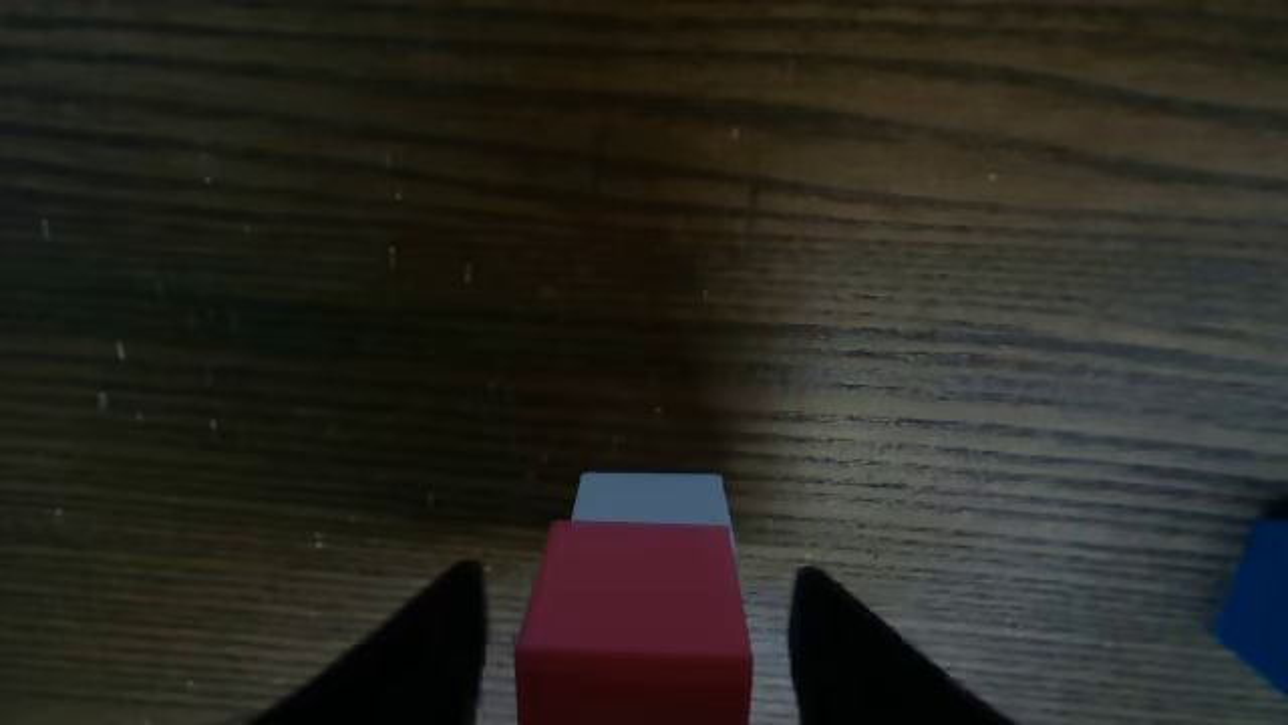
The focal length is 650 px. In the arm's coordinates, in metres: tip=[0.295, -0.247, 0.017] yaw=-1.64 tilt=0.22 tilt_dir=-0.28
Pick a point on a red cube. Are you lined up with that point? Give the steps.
Red cube: pixel (632, 657)
Where the gripper would land: (633, 519)
Offset right in the picture: about 0.001 m
Offset up in the picture: about 0.012 m (measured parallel to the ground, though from here the point appears below the landing spot)
Picture right, in the arm's axes = (cos(yaw), sin(yaw)) = (cos(-1.64), sin(-1.64)) = (-0.069, -0.998)
Picture up, in the arm's axes = (-sin(yaw), cos(yaw)) = (0.998, -0.069)
Move = offset right * picture right + offset up * picture up = 0.001 * (-0.069, -0.998) + 0.012 * (0.998, -0.069) = (0.012, -0.002) m
New position = tip + move = (0.295, -0.247) + (0.012, -0.002) = (0.307, -0.249) m
Length of the move = sqrt(0.012^2 + (-0.002)^2) = 0.012 m
Lined up (within 0.02 m)? 0.012 < 0.02, so yes
